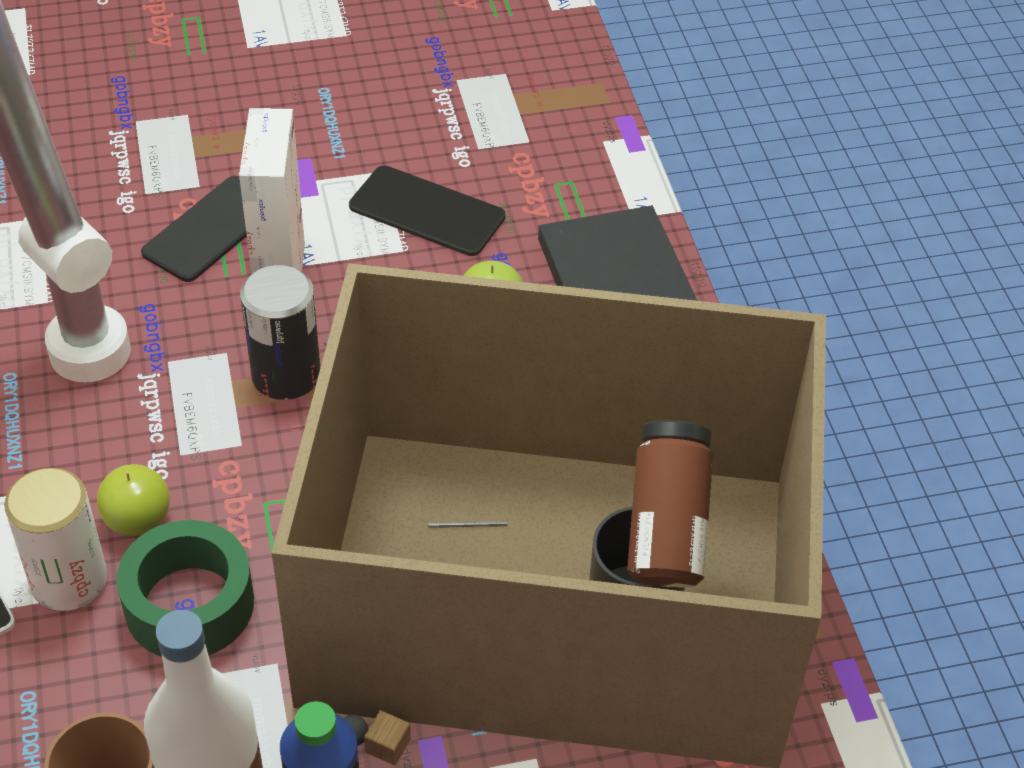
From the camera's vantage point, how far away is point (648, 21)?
3.201 m

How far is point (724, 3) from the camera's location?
3.241 m

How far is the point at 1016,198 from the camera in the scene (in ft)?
9.569

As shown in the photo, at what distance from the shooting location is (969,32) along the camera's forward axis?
3201 mm

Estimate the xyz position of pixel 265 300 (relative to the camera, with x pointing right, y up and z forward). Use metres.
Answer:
(-0.222, 0.075, 1.592)

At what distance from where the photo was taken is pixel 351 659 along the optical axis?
54.73 inches

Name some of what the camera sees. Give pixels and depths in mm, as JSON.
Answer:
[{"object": "bottle", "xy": [318, 740], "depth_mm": 1309}, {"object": "phone", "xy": [427, 210], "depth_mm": 1836}]

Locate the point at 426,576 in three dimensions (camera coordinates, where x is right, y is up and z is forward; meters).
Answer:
(-0.062, -0.140, 1.290)

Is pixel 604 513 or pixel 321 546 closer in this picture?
pixel 321 546

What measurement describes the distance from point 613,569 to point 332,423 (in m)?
0.289

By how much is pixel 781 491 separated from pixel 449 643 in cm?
38.3

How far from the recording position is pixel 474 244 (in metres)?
1.805

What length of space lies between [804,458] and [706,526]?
9.6 centimetres

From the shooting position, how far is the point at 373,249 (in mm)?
1809

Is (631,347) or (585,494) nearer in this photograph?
(631,347)

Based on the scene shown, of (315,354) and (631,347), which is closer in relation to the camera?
(631,347)

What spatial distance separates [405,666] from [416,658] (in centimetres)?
1.6

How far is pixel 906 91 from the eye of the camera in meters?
3.089
